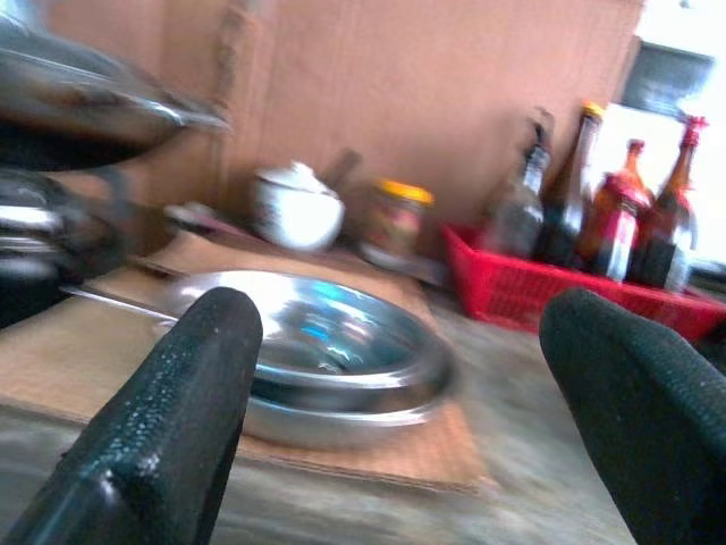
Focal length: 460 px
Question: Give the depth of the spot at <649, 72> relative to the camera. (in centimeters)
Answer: 67.8

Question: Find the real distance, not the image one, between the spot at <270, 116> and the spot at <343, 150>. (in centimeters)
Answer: 12.3

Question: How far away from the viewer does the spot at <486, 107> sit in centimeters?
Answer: 69.2

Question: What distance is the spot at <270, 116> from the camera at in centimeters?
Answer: 71.0

